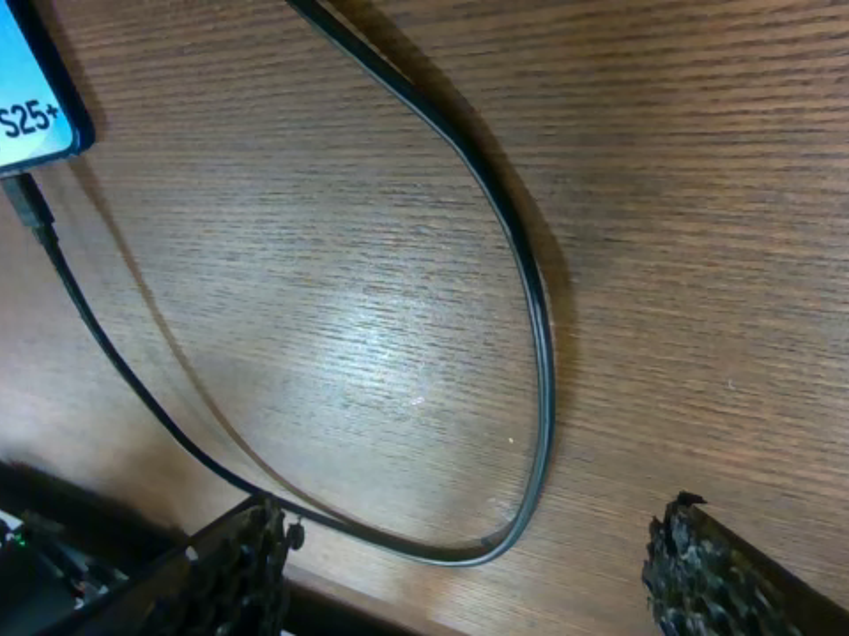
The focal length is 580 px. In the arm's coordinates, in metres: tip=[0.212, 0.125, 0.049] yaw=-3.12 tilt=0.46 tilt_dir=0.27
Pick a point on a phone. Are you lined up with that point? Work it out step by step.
Phone: pixel (4, 122)
Going straight down, the gripper lands at: (587, 339)
Gap right in the image ≈ -0.201 m
Gap up in the image ≈ 0.036 m
Image right, in the arm's axes = (cos(yaw), sin(yaw)) = (cos(-3.12), sin(-3.12)) = (-1.000, -0.022)
Image up, in the arm's axes = (-sin(yaw), cos(yaw)) = (0.022, -1.000)
Move = gap right × image right + gap up × image up = -0.201 × (-1.000, -0.022) + 0.036 × (0.022, -1.000) = (0.202, -0.032) m
New position = tip + move = (0.212, 0.125) + (0.202, -0.032) = (0.414, 0.093) m
Distance to move = √(0.202² + (-0.032)²) = 0.205 m
Lined up (within 0.02 m)? 0.205 ≥ 0.02, so no
